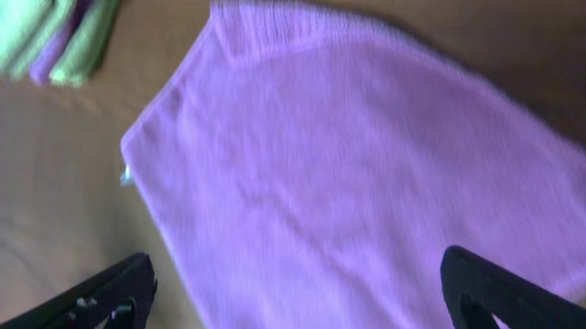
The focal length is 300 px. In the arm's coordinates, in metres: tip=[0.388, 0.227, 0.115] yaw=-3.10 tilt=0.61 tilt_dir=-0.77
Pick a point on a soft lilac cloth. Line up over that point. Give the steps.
Soft lilac cloth: pixel (330, 156)
Where the gripper would land: (369, 213)
Error right in the picture ≈ -0.027 m
Error up in the picture ≈ 0.039 m
Picture right, in the arm's axes = (cos(yaw), sin(yaw)) = (cos(-3.10), sin(-3.10)) = (-0.999, -0.042)
Picture up, in the arm's axes = (-sin(yaw), cos(yaw)) = (0.042, -0.999)
Move = error right × picture right + error up × picture up = -0.027 × (-0.999, -0.042) + 0.039 × (0.042, -0.999) = (0.029, -0.038) m
Target = tip + move = (0.388, 0.227) + (0.029, -0.038) = (0.417, 0.189) m
Distance to move = √(0.029² + (-0.038)²) = 0.048 m
Already lined up (within 0.02 m)? 0.048 ≥ 0.02, so no
